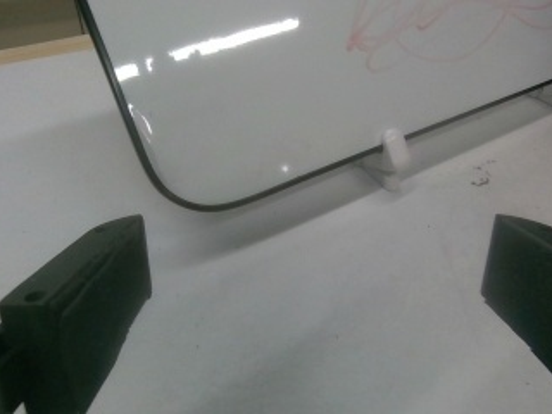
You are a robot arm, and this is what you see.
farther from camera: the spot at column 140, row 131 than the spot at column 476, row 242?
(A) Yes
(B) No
B
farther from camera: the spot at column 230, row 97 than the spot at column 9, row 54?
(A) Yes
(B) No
B
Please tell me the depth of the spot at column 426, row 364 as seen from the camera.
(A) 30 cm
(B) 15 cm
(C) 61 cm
B
